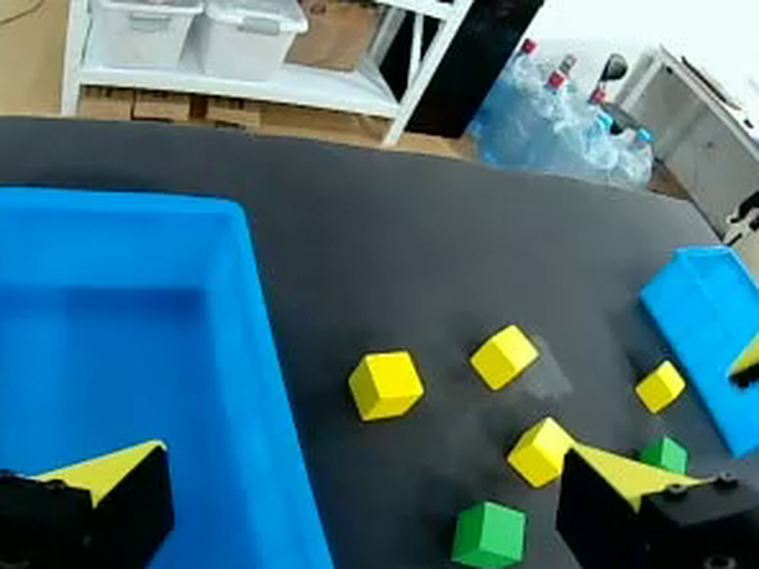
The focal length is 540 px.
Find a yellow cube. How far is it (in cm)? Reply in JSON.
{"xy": [385, 385], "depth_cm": 30.6}
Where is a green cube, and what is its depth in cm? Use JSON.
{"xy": [488, 539], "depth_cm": 25.9}
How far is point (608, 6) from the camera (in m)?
2.346
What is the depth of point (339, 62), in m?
1.777
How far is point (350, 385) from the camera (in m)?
0.330
